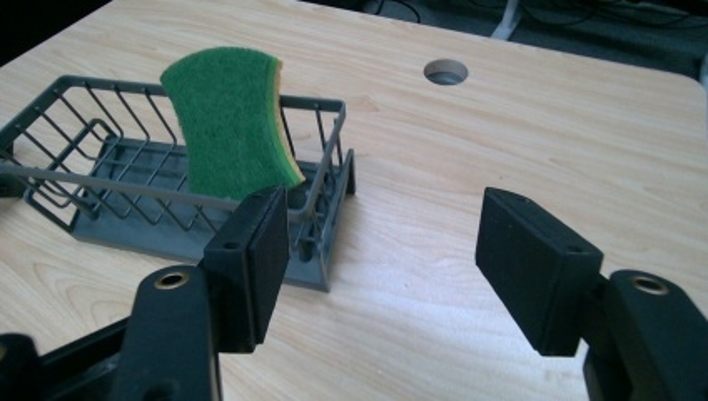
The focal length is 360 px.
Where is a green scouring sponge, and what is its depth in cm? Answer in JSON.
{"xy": [222, 82], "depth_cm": 22.4}
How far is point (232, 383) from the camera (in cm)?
23.8
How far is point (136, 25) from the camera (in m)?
0.515
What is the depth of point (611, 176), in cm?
31.6
